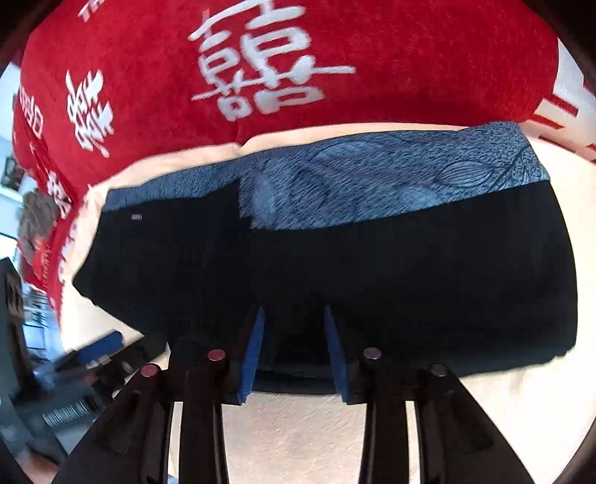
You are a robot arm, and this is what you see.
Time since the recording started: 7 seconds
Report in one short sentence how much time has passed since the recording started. 7 seconds have passed since the recording started.
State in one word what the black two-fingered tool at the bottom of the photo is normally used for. Gripping
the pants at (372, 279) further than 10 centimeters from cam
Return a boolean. True
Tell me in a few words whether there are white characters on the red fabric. Yes, there are.
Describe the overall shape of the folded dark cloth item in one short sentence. It is roughly rectangular, with a narrower part sticking out on the left.
